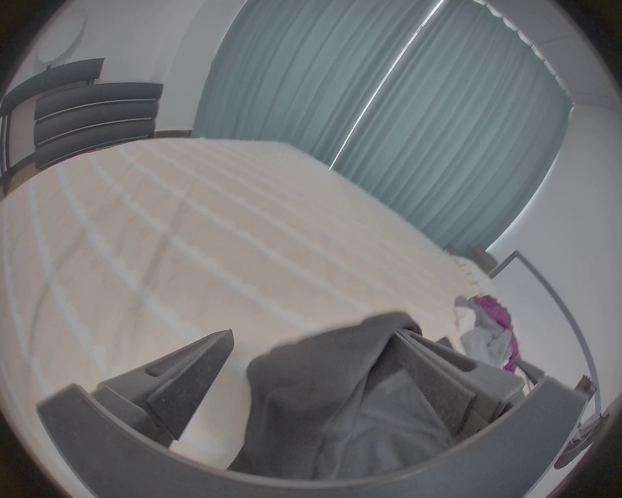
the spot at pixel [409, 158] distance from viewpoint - 1.119 m
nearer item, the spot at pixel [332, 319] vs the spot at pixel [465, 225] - The spot at pixel [332, 319]
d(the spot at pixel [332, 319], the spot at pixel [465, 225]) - 1.727 m
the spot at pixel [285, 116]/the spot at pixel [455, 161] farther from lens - The spot at pixel [285, 116]
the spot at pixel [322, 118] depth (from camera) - 1.154 m
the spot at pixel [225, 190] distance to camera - 0.315 m
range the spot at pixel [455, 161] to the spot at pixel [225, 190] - 1.584 m
